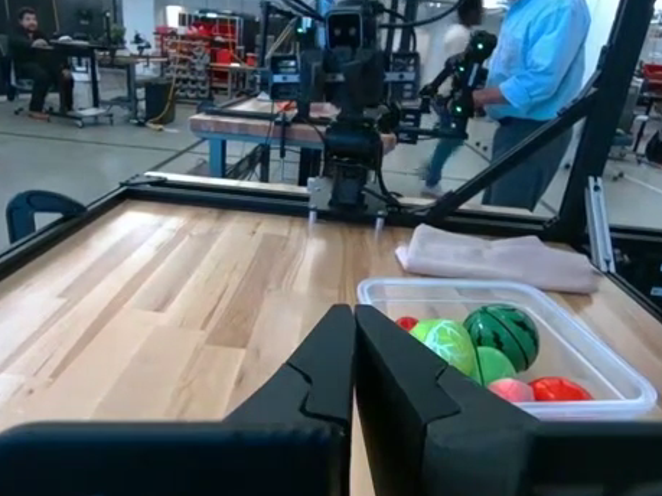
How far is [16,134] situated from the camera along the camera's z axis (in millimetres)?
4361

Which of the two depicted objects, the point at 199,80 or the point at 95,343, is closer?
the point at 95,343

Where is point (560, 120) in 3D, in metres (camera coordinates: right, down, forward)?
(0.348, -0.194, 0.714)

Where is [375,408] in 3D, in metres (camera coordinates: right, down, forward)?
(0.008, 0.029, 0.083)

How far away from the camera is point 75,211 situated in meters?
0.62

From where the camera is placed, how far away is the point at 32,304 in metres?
0.43

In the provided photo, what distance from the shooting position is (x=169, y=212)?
0.72 m

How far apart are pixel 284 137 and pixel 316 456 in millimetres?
1777

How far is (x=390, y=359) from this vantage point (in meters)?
0.08

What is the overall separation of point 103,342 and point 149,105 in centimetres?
484.4

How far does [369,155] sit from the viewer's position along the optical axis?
73.0 cm

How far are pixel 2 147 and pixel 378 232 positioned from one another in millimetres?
4413

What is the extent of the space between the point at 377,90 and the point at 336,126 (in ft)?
0.38

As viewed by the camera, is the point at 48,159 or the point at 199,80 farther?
the point at 199,80

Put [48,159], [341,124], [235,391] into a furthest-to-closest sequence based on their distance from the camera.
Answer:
[48,159]
[341,124]
[235,391]

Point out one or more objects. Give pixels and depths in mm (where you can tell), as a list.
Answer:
- tupperware (509, 351): 366 mm
- person (531, 56)

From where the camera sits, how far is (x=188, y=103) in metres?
4.79

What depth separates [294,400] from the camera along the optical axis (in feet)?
0.21
